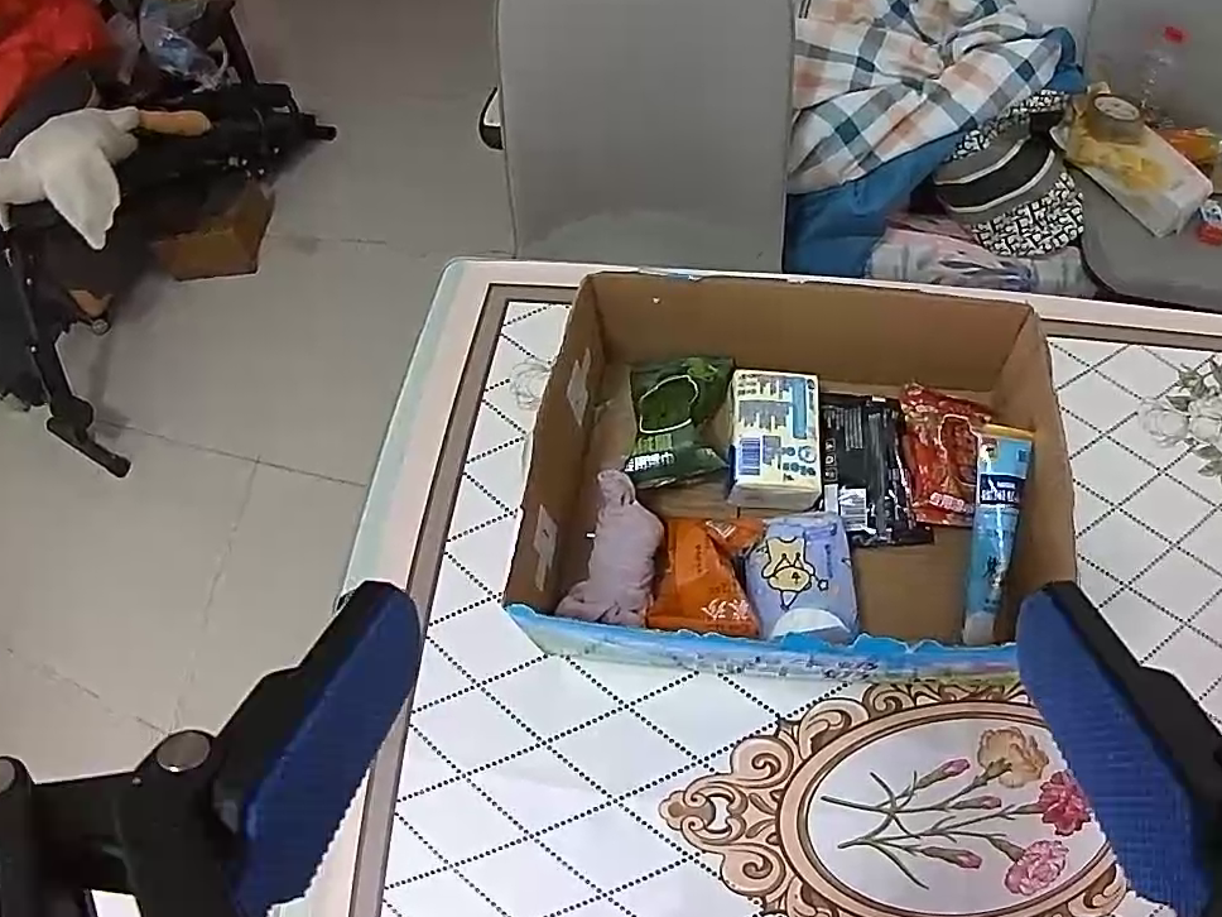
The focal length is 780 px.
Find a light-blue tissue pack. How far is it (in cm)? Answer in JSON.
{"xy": [807, 577], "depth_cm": 49.8}
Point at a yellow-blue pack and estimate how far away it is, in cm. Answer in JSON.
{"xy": [775, 438], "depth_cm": 53.9}
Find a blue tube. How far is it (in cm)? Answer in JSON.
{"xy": [996, 537], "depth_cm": 48.3}
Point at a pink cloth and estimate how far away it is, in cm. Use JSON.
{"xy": [617, 550], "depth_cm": 48.9}
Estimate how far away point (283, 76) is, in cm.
212.2
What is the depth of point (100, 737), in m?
1.025
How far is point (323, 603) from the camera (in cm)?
121.5
